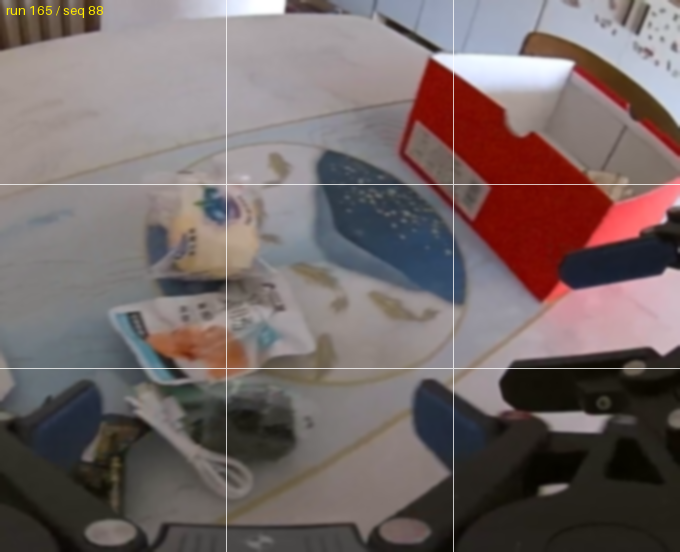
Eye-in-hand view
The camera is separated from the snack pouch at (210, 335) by 27.2 cm.
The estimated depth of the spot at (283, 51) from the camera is 59.4 cm.
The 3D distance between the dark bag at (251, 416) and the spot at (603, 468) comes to 17.7 cm.
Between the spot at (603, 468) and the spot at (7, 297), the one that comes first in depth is the spot at (603, 468).
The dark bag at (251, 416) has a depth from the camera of 22.4 cm.
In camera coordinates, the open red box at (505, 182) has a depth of 37.9 cm.
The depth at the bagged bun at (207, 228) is 29.1 cm.
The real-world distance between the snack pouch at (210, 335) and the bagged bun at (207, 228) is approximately 6.6 cm.
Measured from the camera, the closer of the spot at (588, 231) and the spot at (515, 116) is the spot at (588, 231).
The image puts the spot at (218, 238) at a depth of 29.1 cm.
